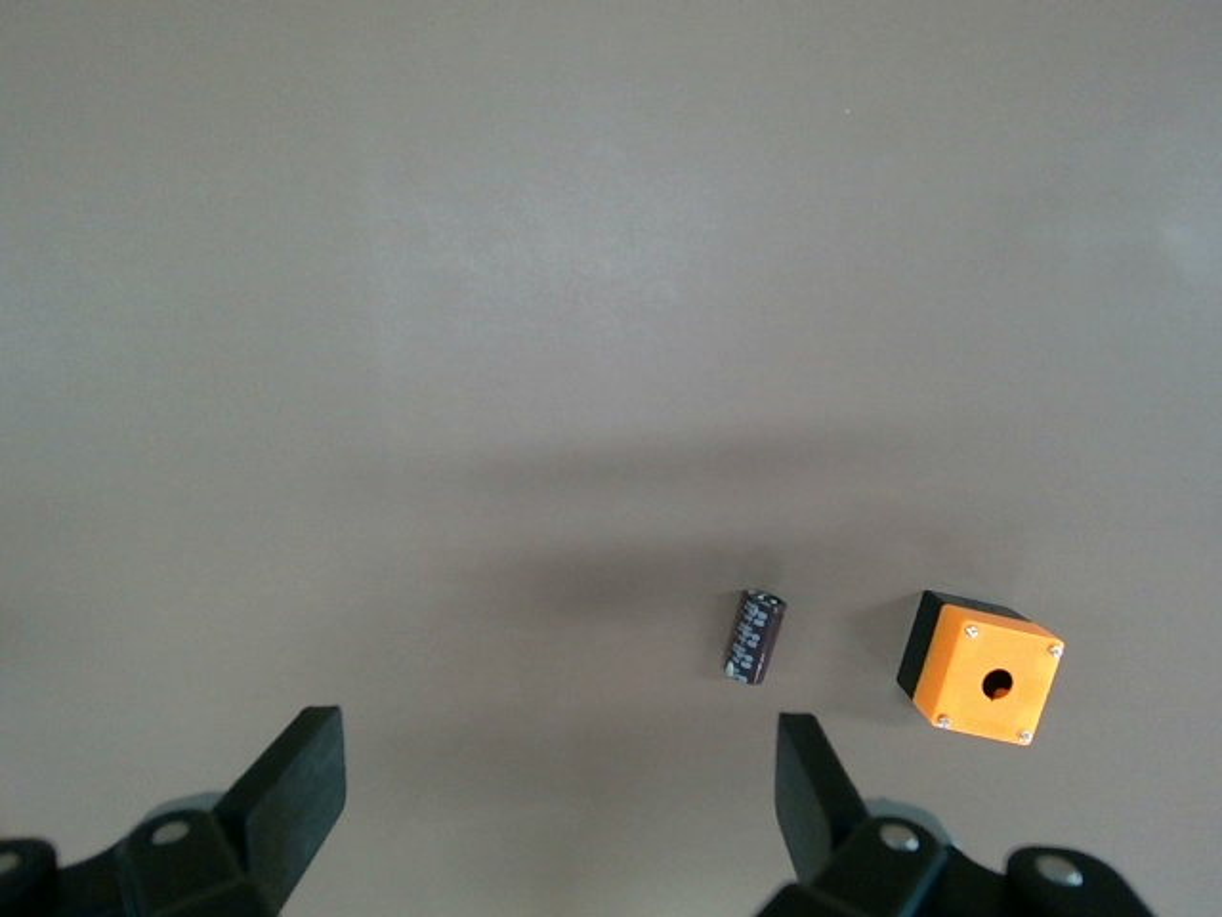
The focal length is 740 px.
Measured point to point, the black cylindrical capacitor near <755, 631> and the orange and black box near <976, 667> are 14.7 cm apart.
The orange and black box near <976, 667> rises 6.4 cm from the table.
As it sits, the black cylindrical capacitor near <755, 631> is 2.6 cm tall.
